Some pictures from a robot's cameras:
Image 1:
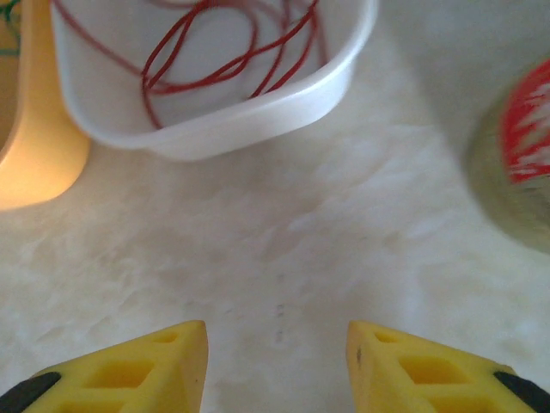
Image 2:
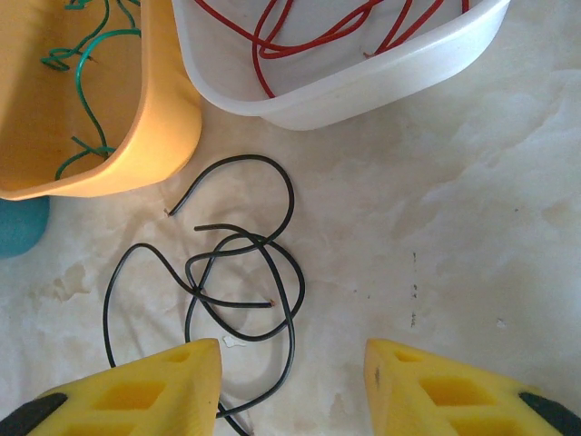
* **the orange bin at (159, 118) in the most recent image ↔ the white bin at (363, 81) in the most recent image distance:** 11cm
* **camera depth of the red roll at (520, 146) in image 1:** 15cm
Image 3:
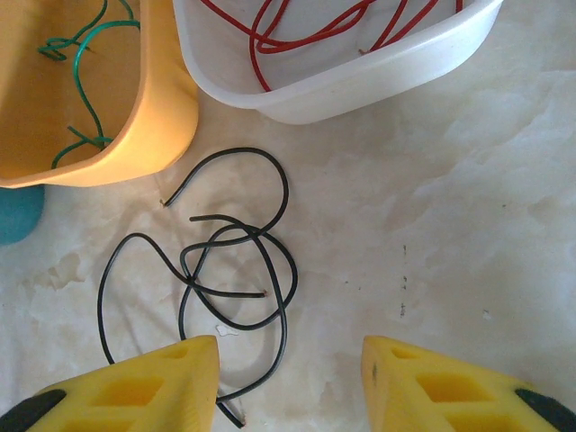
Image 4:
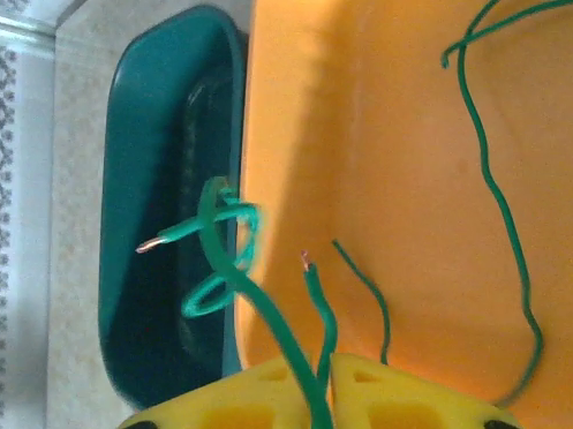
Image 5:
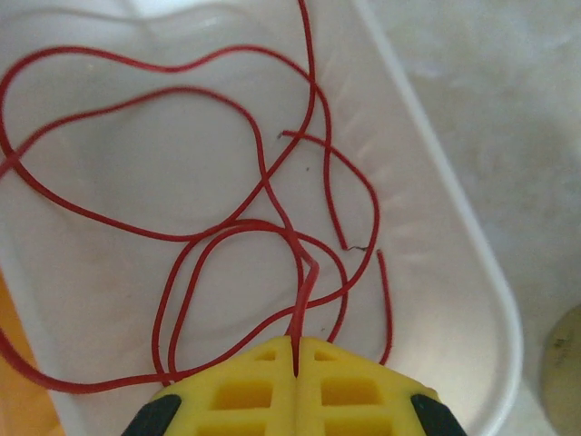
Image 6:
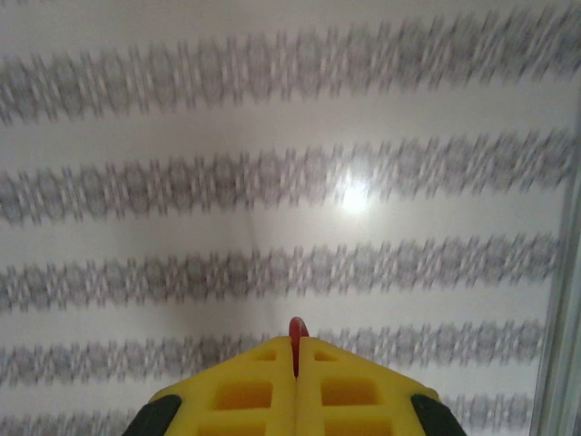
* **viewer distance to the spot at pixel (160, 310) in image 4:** 37cm
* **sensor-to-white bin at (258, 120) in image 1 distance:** 17cm
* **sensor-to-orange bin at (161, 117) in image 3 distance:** 21cm
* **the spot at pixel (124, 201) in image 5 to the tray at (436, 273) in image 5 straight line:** 16cm
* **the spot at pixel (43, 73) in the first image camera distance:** 19cm
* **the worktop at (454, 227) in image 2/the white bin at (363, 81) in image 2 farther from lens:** the worktop
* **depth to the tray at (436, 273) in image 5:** 16cm
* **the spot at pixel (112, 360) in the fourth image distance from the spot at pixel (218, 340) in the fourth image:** 7cm
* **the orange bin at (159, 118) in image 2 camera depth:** 20cm
